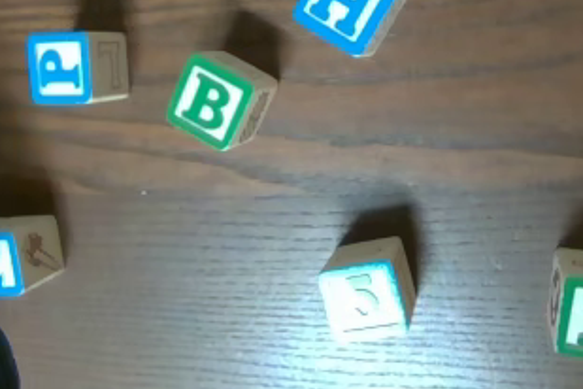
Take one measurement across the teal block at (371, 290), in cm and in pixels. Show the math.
Real span ≈ 3.6 cm
Edge pixels: (324, 302), (412, 280)
Apparent span = √((412 − 324)² + (302 − 280)²) = 91 px
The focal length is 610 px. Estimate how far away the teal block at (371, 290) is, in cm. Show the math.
Distance from the camera = focal length × real span ÷ apparent span = 610 × 3.6 ÷ 91 = 24.1 cm
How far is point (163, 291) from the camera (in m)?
0.294
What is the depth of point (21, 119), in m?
0.301
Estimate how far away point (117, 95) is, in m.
0.273
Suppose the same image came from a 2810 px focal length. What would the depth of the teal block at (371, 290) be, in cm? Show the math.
Distance from the camera = focal length × real span ÷ apparent span = 2810 × 3.6 ÷ 91 = 111.2 cm
